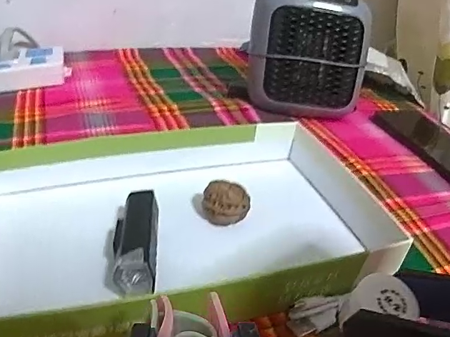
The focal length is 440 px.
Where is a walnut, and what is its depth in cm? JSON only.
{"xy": [226, 202], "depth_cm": 27.2}
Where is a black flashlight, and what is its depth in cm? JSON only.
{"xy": [136, 243], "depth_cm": 22.9}
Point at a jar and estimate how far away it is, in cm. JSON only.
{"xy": [388, 300], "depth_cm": 15.0}
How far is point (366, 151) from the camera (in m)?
0.395
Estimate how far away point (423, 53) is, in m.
0.525
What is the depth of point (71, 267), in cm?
25.0
